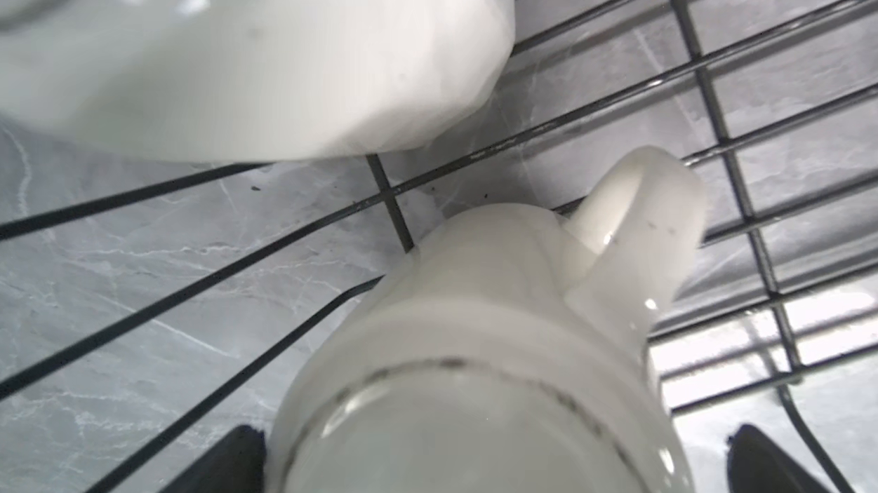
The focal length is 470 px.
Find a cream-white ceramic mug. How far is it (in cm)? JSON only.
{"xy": [480, 468], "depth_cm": 7.6}
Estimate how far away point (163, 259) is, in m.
0.20
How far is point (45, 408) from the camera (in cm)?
21.8
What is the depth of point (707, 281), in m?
0.18
